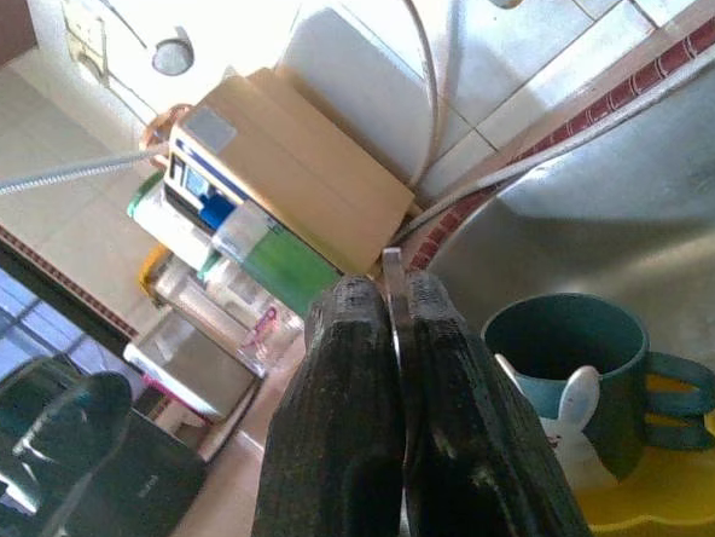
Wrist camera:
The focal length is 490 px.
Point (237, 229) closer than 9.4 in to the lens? No
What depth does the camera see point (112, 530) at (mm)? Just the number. 537
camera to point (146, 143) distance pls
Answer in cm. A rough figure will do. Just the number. 68
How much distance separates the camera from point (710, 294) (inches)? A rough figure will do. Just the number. 14
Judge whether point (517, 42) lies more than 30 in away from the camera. No
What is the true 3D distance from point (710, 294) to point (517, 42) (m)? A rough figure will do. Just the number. 0.26
